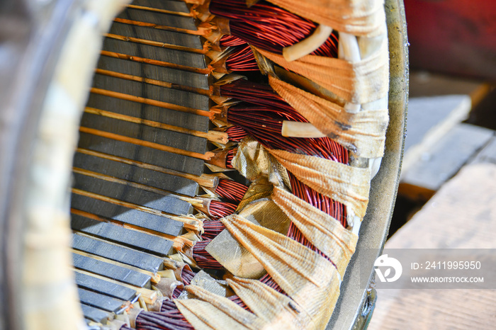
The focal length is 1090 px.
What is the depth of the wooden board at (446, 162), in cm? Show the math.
Edge pixels: (404, 195), (483, 127)
Physical size ≈ 9.5 cm
Size in pixels = sqrt((483 - 404)^2 + (195 - 127)^2) = 104 px
Distance = focal length * physical size / size in pixels = 1090 * 9.5 / 104 = 99.6 cm
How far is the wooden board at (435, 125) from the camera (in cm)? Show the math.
Edge pixels: (401, 165), (471, 102)
Physical size ≈ 9.6 cm
Size in pixels = sqrt((471 - 401)^2 + (165 - 102)^2) = 94 px
Distance = focal length * physical size / size in pixels = 1090 * 9.6 / 94 = 111.3 cm
